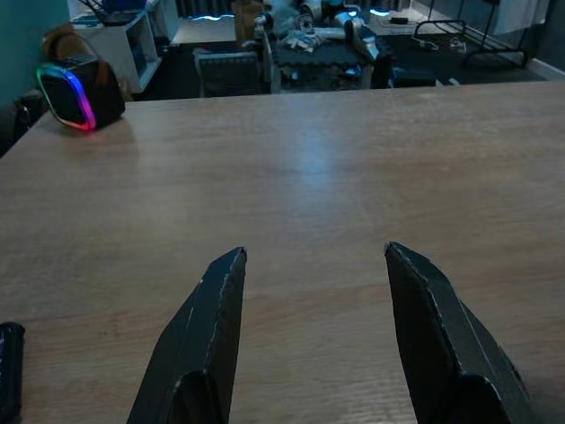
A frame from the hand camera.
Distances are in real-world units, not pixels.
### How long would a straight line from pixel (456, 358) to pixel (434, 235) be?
0.272 m

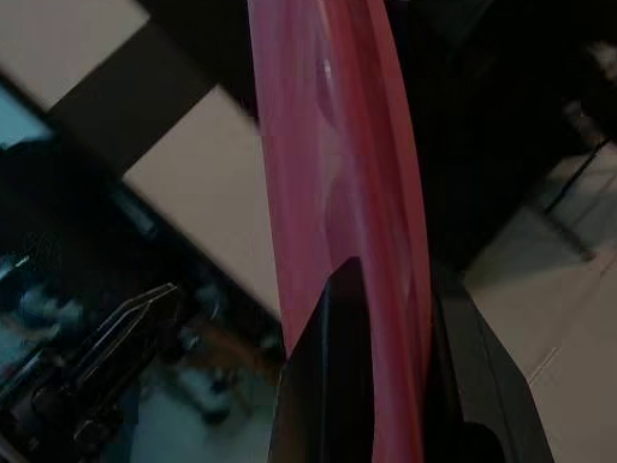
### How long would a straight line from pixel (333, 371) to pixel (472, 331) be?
0.023 m

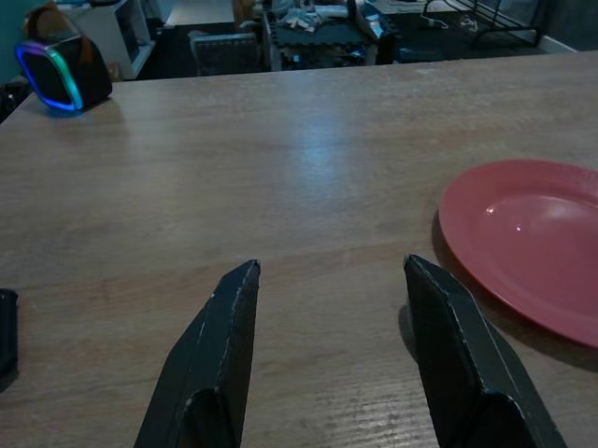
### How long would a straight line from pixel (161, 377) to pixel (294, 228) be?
0.254 m

